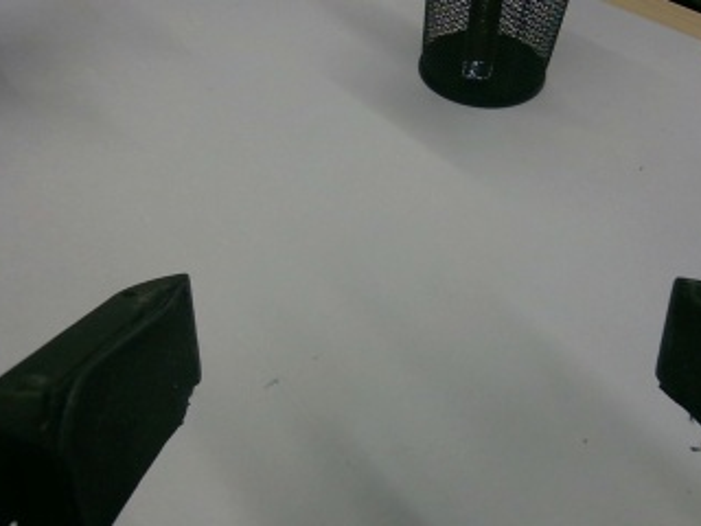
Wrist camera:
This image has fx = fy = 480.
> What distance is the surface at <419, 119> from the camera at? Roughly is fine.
~281 mm.
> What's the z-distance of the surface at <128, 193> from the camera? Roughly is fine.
~249 mm.
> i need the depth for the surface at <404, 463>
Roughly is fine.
~166 mm.
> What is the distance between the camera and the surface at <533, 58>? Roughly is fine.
~267 mm.
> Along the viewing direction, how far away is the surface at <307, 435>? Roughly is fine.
~174 mm.
